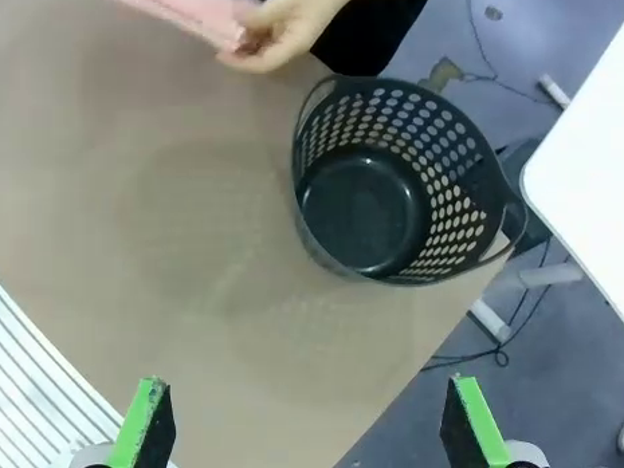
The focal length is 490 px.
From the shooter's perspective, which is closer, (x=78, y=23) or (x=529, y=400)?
(x=78, y=23)

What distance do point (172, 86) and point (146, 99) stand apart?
0.04m

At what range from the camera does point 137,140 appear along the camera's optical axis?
2.254 ft

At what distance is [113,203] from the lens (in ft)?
2.18

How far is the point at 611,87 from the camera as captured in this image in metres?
0.86

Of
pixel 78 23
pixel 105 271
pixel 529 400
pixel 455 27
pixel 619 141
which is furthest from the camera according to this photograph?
pixel 455 27

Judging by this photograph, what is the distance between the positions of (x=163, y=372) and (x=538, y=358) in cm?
155.9

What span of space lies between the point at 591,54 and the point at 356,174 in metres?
2.00

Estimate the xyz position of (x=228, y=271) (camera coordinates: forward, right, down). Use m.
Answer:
(0.674, -0.117, 0.052)

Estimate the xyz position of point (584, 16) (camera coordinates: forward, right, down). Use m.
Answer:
(2.052, 1.402, -1.132)

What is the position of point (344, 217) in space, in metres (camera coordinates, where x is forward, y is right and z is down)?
(0.712, 0.047, -0.024)

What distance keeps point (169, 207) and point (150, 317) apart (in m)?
0.16

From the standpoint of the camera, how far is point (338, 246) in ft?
2.31

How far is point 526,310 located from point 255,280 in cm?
141.1

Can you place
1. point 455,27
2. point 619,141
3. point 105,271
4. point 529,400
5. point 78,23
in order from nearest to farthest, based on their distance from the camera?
point 105,271 → point 78,23 → point 619,141 → point 529,400 → point 455,27

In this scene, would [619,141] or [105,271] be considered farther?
[619,141]

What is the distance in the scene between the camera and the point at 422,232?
70.4 centimetres

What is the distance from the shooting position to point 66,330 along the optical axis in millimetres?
622

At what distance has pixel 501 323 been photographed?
1695 millimetres

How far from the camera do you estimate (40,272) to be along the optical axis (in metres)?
0.63

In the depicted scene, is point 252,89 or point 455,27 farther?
point 455,27

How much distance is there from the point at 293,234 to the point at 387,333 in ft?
0.65

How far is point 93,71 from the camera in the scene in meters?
0.70
